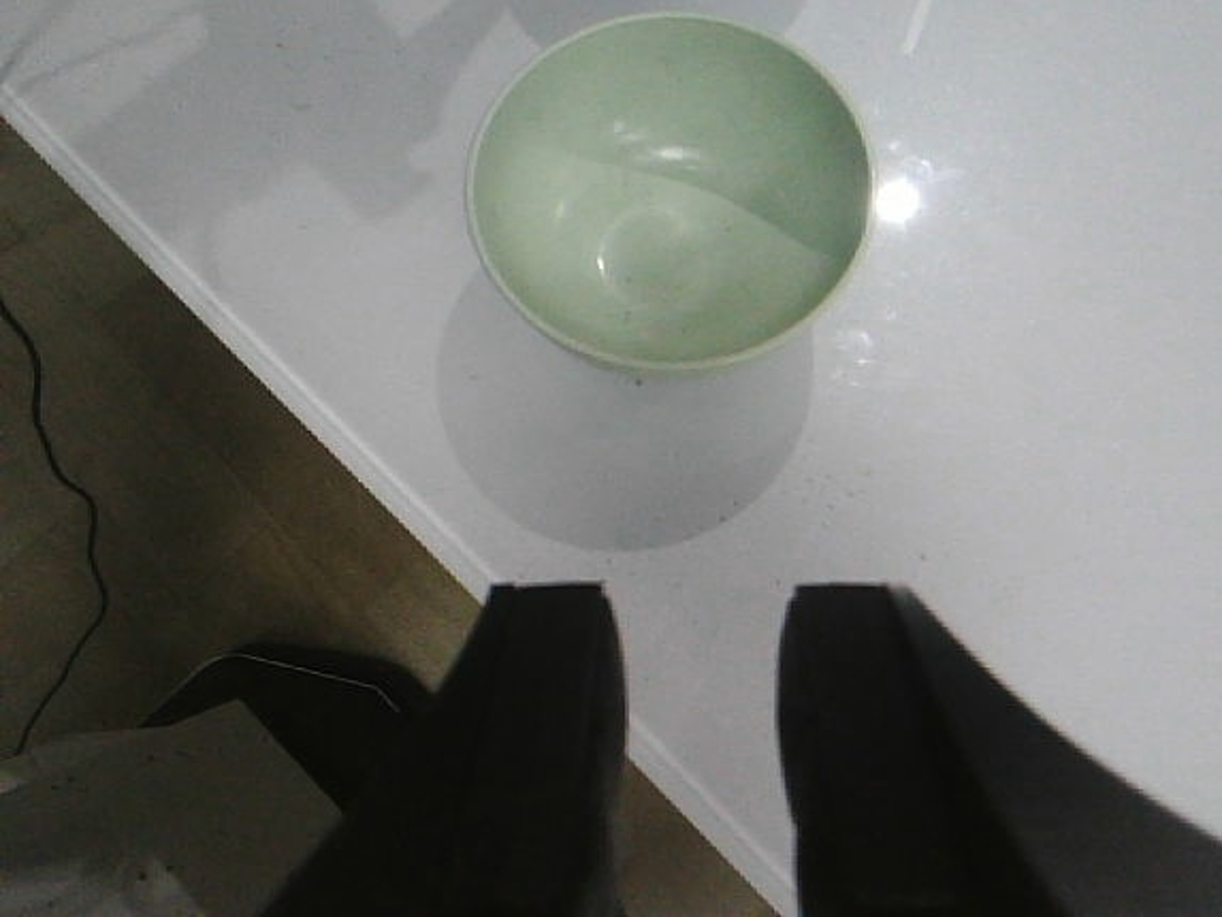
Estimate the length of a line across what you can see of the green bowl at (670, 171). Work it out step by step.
Real size ≈ 12.7 cm
Edge pixels: (538, 58), (800, 321)
Size in pixels = √((800 − 538)² + (321 − 58)²) = 371 px
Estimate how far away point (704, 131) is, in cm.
39.8
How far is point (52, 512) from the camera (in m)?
1.08
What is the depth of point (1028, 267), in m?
0.40
